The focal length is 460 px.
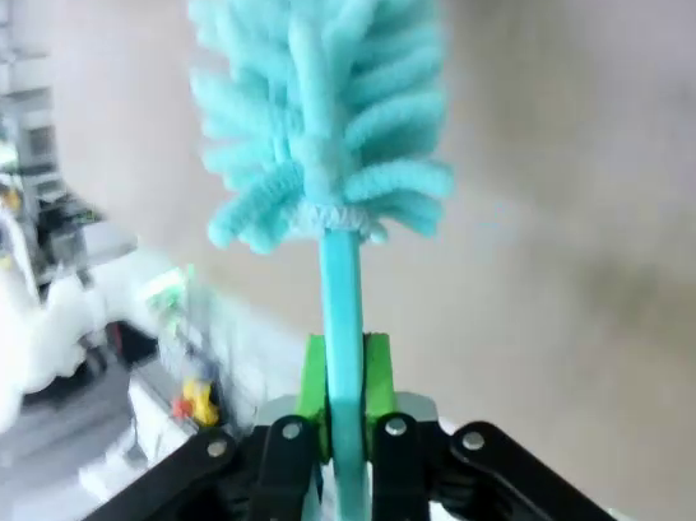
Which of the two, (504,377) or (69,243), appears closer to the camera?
(504,377)

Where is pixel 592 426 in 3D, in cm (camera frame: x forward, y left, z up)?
(26.7, -16.6, -11.2)

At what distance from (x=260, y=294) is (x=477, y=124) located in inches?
11.31

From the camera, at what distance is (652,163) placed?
19.9 cm

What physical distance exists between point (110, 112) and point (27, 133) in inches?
65.03

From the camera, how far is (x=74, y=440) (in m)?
3.075

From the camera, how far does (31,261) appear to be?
1928 millimetres

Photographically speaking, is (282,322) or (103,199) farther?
(103,199)

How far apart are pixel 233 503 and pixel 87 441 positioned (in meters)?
3.950

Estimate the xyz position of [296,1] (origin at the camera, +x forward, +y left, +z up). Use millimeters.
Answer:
(108, 13, 69)

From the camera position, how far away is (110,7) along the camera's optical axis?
493 mm

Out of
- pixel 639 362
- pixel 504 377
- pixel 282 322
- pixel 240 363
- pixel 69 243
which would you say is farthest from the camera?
pixel 69 243

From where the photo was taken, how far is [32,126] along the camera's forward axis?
5.635 feet

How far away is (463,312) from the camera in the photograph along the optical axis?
31.0cm

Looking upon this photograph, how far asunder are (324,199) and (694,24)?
0.686 feet

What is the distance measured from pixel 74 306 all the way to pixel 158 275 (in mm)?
175

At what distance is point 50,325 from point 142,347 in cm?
168.5

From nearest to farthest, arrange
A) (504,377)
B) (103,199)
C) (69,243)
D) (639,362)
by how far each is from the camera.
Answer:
(639,362), (504,377), (103,199), (69,243)

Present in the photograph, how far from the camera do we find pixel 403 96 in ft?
0.362

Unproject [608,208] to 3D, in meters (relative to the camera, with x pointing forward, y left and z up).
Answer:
(0.223, -0.143, 0.028)

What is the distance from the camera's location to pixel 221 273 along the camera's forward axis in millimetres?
499

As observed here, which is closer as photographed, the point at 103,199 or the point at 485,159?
the point at 485,159

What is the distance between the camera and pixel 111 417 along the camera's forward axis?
3.407 m
